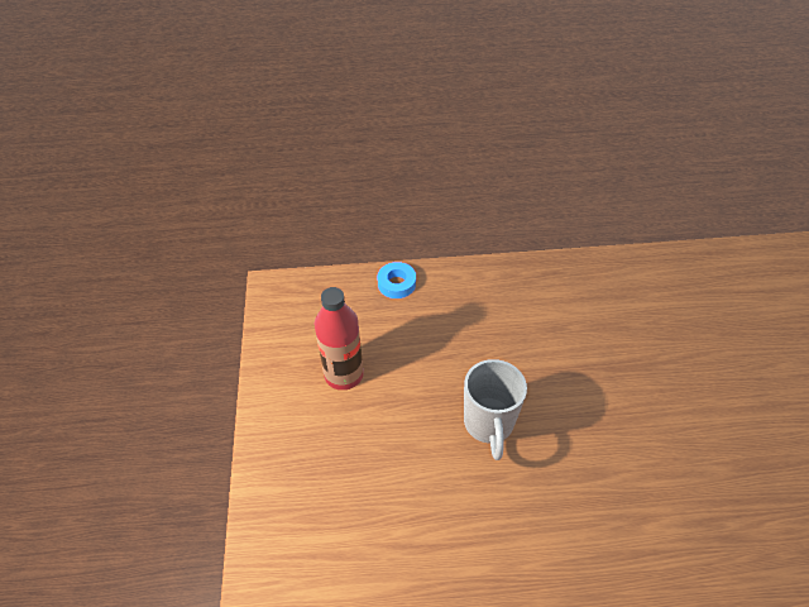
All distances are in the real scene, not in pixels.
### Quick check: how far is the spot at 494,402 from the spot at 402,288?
Around 25 centimeters.

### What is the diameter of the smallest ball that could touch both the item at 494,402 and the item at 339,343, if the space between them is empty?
Around 16 centimeters.

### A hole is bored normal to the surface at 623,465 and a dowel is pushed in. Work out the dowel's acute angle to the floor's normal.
Around 0°.

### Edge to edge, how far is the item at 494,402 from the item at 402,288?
Around 22 centimeters.

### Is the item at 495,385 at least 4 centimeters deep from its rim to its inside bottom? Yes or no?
Yes.

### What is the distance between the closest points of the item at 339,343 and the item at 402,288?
Around 13 centimeters.

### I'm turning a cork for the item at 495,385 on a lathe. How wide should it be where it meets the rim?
Around 7 centimeters.

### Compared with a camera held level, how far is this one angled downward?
Around 51°.

